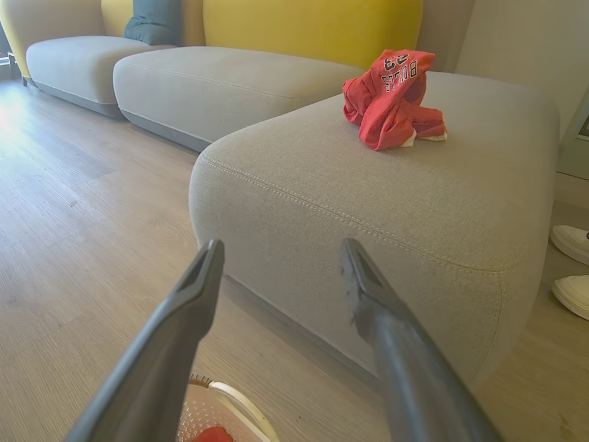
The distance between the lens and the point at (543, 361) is 59 cm.
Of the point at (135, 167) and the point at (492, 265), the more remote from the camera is the point at (135, 167).
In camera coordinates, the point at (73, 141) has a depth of 132 cm.
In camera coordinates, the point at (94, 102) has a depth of 147 cm.
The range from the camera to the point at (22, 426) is 46 cm.
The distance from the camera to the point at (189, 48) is 137 cm.
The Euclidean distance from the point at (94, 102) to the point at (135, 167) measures 65 cm.
